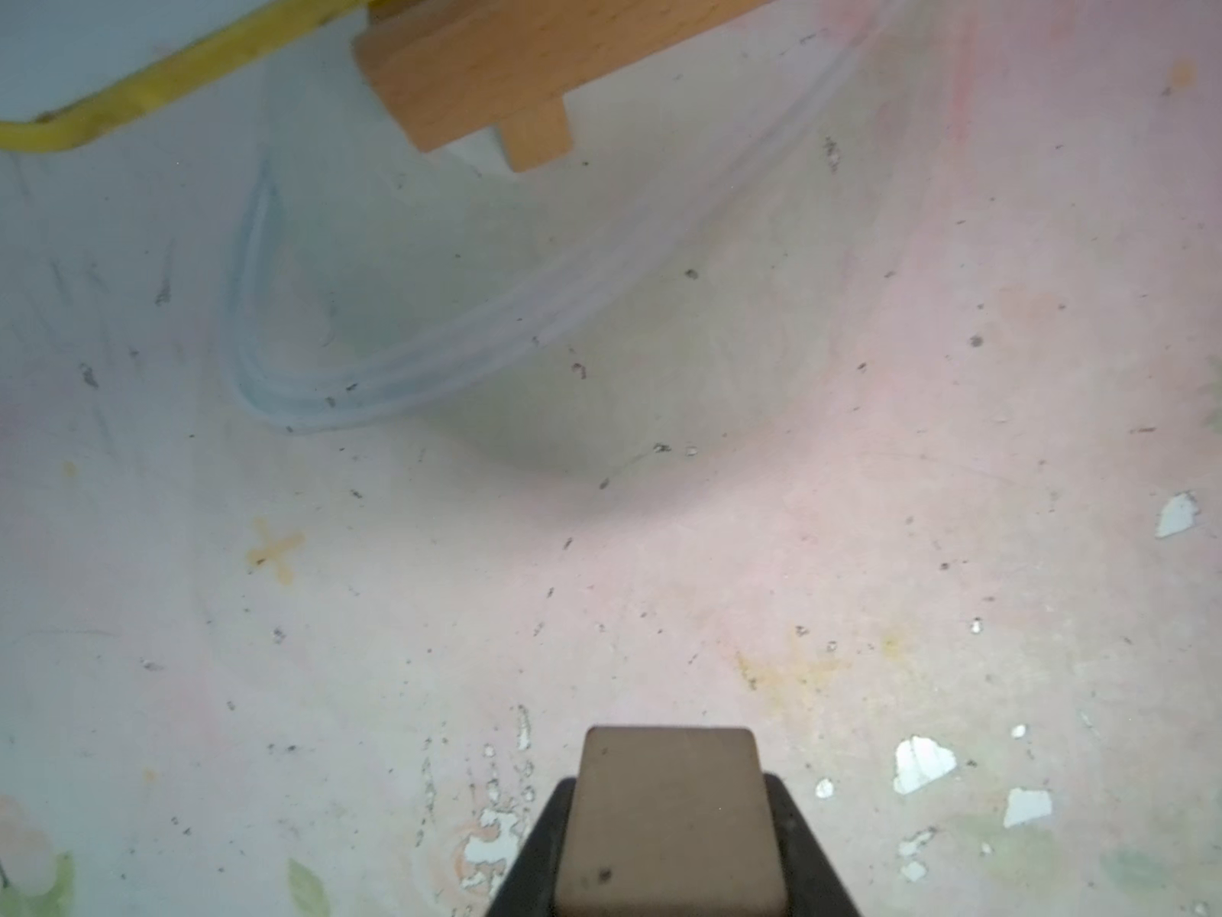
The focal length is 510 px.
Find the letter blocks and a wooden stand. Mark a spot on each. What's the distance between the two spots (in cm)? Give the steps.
Letter blocks: at (669, 818), depth ~ 7.5 cm
Wooden stand: at (505, 71), depth ~ 9.5 cm
Offset in the image plane ~ 12.1 cm
Depth offset = 9.5 - 7.5 = 2.0 cm
Straight-line distance = sqrt(offset in the image plane**2 + depth offset**2) = sqrt(12.1**2 + 2.0**2) = 12.3 cm
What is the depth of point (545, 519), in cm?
16.5
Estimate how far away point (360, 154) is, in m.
0.152
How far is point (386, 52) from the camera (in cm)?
9.2
